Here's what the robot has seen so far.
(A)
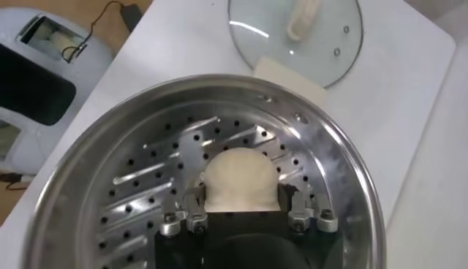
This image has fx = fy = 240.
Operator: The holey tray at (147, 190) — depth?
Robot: Looks like 256 mm.
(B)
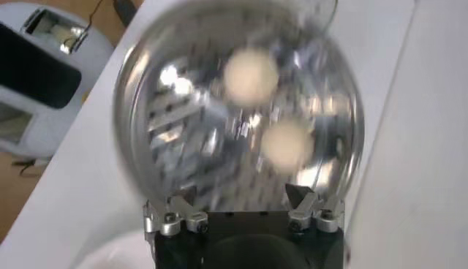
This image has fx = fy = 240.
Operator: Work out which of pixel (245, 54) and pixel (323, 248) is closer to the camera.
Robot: Pixel (323, 248) is nearer.
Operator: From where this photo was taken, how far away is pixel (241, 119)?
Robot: I'd say 336 mm.
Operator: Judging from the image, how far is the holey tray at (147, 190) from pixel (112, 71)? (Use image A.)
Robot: Somewhere around 240 mm.
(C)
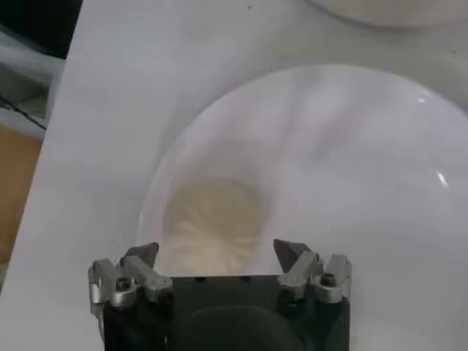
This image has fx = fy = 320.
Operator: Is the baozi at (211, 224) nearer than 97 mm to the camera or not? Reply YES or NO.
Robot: NO
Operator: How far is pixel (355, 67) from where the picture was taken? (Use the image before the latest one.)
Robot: The depth is 581 mm.
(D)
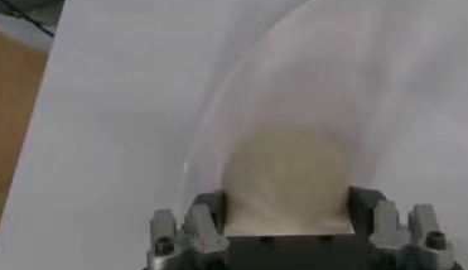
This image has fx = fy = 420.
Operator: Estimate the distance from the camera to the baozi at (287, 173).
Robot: 224 mm.
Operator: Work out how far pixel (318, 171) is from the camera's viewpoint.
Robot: It's roughly 224 mm from the lens.
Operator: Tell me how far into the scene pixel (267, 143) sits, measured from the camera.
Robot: Approximately 230 mm.
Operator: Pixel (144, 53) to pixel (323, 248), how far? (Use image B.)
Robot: Straight line: 260 mm.
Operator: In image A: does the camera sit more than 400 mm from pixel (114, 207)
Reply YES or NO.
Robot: NO
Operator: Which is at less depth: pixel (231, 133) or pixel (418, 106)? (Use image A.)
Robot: Pixel (231, 133), I think.
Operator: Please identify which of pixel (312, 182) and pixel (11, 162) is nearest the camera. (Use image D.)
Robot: Pixel (312, 182) is closest.
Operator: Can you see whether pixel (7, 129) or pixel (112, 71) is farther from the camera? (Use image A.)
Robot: My answer is pixel (7, 129).
